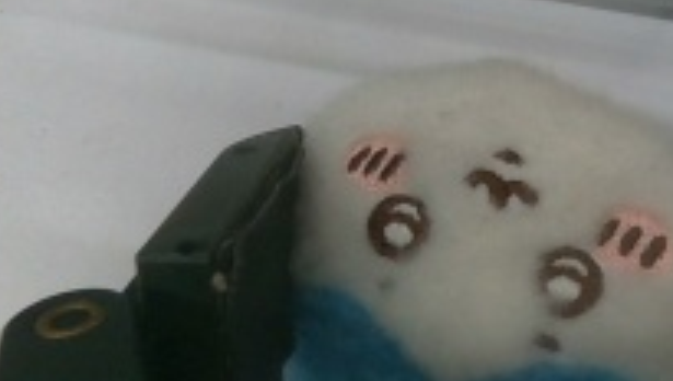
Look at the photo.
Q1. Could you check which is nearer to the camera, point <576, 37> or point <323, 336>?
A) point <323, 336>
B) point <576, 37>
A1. A

